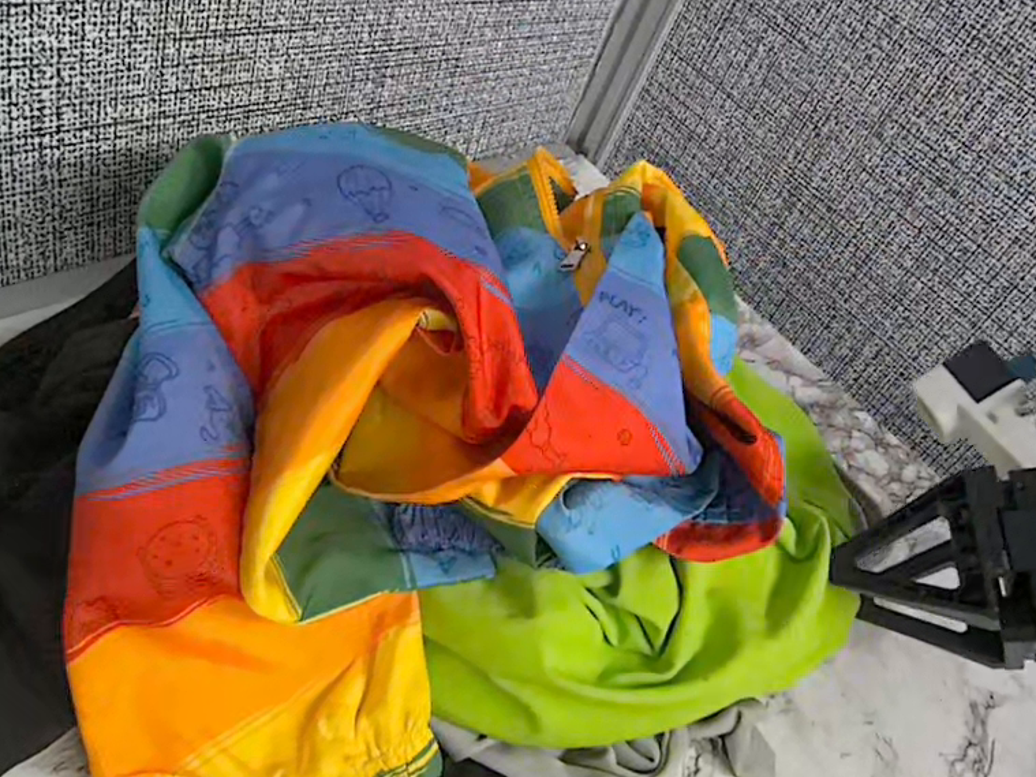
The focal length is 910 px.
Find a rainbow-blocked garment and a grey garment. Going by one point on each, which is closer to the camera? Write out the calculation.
Rainbow-blocked garment: at (421, 388), depth ≈ 35.4 cm
Grey garment: at (621, 776), depth ≈ 40.1 cm
Compare the depths: 35.4 < 40.1
Answer: rainbow-blocked garment
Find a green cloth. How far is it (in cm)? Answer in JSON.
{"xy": [567, 661], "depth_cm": 37.1}
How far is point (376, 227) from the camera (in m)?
0.367
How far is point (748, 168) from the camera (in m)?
0.804
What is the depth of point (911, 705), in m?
0.523
